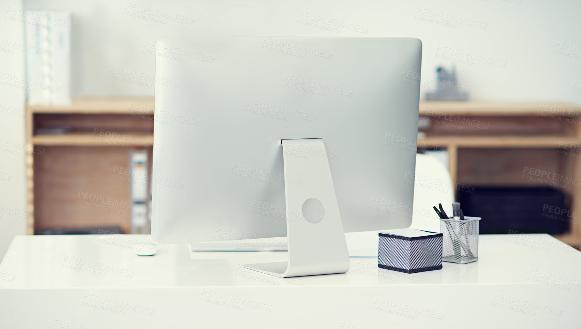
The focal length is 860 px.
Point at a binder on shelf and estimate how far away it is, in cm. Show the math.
Position in the image: (48, 58)
Edges: (48, 103), (50, 10)
Size in the image = √((50 − 48)² + (103 − 10)²) = 93 px
Real size ≈ 32.7 cm
Distance from the camera = focal length × real size ÷ size in the image = 860 × 32.7 ÷ 93 = 302.4 cm
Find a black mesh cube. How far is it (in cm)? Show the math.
Position in the image: (410, 251)
Edges: (379, 251), (441, 251)
Size in the image = 441 − 379 = 62 px
Real size ≈ 12.3 cm
Distance from the camera = focal length × real size ÷ size in the image = 860 × 12.3 ÷ 62 = 170.6 cm
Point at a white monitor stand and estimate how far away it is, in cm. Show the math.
Position in the image: (309, 215)
Edges: (307, 139), (311, 274)
Size in the image = √((311 − 307)² + (274 − 139)²) = 135 px
Real size ≈ 26.1 cm
Distance from the camera = focal length × real size ÷ size in the image = 860 × 26.1 ÷ 135 = 166.3 cm
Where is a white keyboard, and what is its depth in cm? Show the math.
Position in the image: (242, 244)
Edges: (192, 247), (285, 243)
Size in the image = √((285 − 192)² + (247 − 243)²) = 93 px
Real size ≈ 20.3 cm
Distance from the camera = focal length × real size ÷ size in the image = 860 × 20.3 ÷ 93 = 187.7 cm
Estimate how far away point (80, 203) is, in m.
3.365
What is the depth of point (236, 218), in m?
1.663
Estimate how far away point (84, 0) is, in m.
3.241
